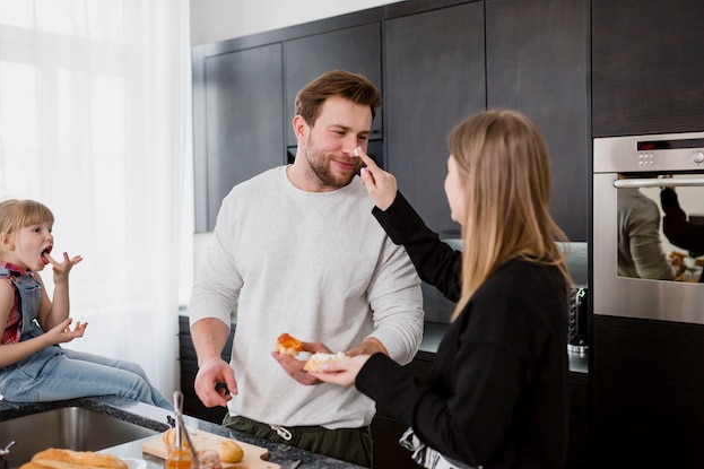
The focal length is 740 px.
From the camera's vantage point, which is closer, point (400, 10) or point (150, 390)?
point (150, 390)

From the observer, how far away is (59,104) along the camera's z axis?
11.7 feet

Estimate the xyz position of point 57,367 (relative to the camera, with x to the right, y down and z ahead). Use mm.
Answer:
(-893, 404, 2251)

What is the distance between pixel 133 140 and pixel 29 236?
5.21 feet

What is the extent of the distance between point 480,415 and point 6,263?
1744 millimetres

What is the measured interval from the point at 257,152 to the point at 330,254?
7.06 feet

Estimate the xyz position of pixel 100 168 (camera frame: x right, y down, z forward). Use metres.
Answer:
(-1.27, -0.33, 3.75)

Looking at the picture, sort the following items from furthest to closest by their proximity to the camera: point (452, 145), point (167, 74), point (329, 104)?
1. point (167, 74)
2. point (329, 104)
3. point (452, 145)

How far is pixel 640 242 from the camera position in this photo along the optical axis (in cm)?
252

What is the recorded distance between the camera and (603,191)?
8.44ft

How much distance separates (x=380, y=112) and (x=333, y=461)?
7.03 ft

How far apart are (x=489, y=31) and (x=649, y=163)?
36.9 inches

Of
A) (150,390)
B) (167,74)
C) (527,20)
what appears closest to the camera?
(150,390)

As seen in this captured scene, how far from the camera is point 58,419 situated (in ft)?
6.72

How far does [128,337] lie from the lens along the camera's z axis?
12.8ft

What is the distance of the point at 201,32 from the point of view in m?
4.47

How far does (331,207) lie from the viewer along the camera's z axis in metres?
1.94

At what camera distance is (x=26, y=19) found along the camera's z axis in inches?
134

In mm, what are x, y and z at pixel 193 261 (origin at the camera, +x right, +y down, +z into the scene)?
(-960, 165, 4515)

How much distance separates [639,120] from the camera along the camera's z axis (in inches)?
97.2

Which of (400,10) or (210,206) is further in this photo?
(210,206)

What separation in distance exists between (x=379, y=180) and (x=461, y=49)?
1.52 metres
